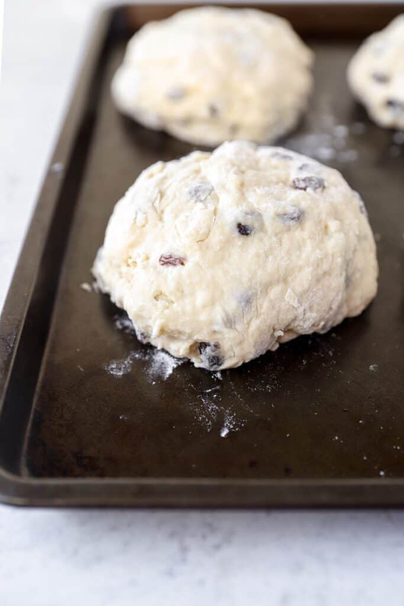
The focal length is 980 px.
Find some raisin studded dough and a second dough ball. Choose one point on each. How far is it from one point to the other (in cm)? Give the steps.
Raisin studded dough: at (236, 252), depth ≈ 49.4 cm
Second dough ball: at (216, 76), depth ≈ 64.1 cm
Gap in the image plane ≈ 12.3 cm
Depth gap = 64.1 − 49.4 = 14.7 cm
Total distance = √(gap in the image plane² + depth gap²) = √(12.3² + 14.7²) = 19.2 cm
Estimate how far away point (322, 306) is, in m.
0.505
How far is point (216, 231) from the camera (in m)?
0.495
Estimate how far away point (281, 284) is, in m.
0.497
